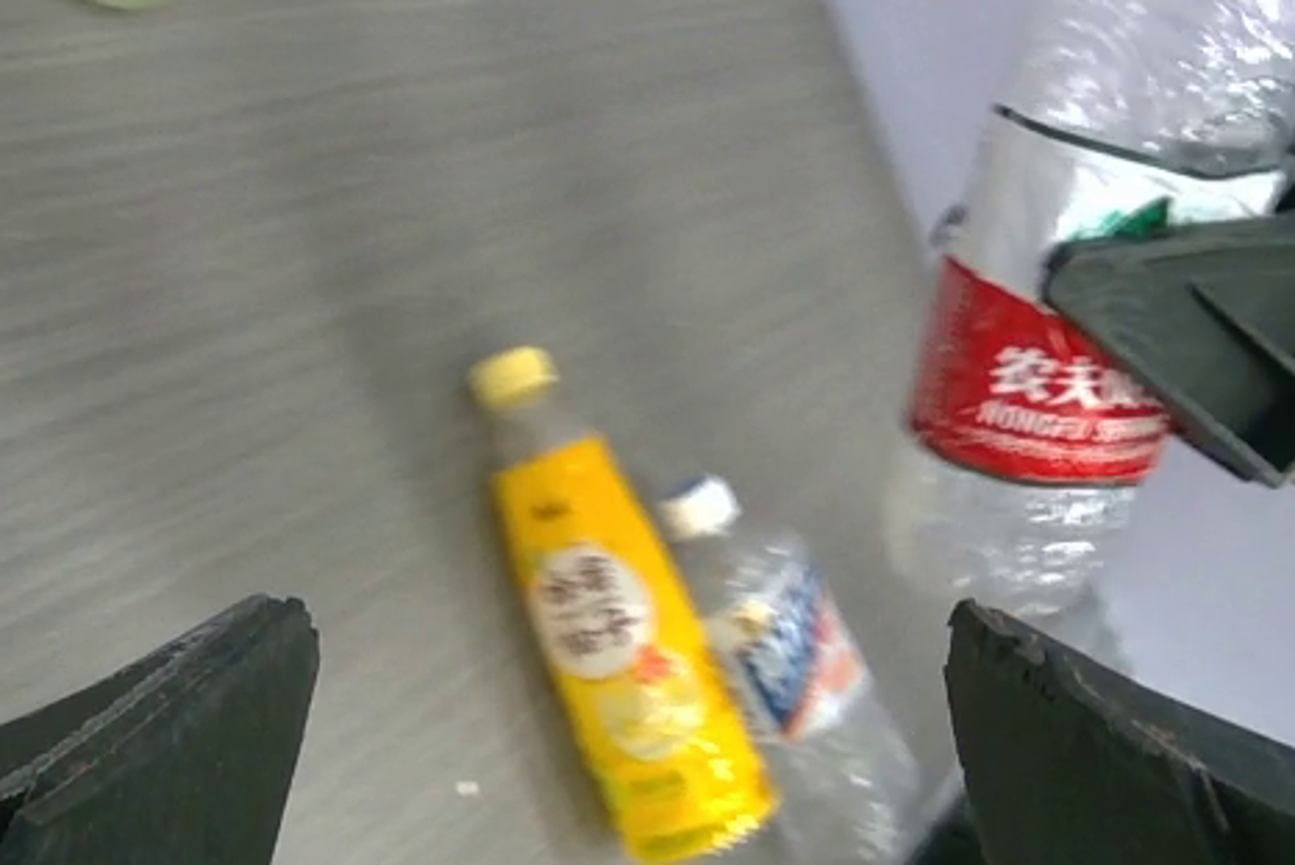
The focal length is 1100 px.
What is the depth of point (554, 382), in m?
0.50
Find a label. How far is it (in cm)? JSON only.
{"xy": [793, 657], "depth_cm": 48.1}
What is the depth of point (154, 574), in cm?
35.9
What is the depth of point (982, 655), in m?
0.13
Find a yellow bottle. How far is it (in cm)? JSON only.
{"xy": [676, 766], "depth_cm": 42.3}
